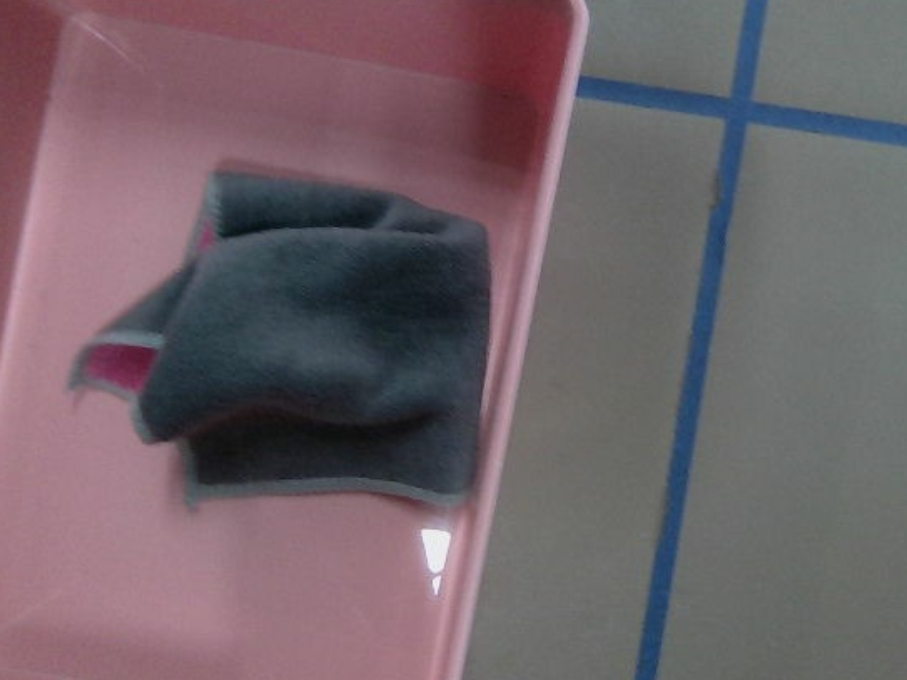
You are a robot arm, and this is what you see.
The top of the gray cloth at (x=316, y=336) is 5.7 centimetres above the floor.
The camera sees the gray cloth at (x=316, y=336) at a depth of 32.2 centimetres.
